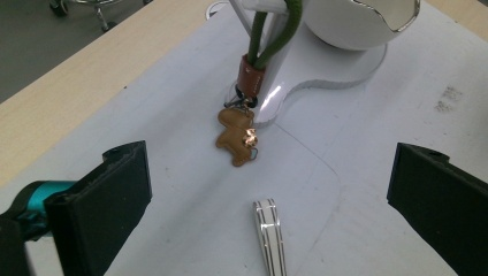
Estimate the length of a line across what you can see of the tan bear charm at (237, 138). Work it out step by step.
Real size ≈ 5.6 cm
Opposite edges: (237, 108), (237, 166)
Apparent size = 166 - 108 = 58 px
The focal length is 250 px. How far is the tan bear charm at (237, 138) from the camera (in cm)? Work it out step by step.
Depth = focal length × real size / apparent size = 250 × 5.6 / 58 = 24.1 cm
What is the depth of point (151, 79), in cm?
26.3
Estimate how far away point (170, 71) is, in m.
0.270
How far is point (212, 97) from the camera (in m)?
0.267
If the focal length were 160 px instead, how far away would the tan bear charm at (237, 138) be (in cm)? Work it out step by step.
Depth = focal length × real size / apparent size = 160 × 5.6 / 58 = 15.4 cm
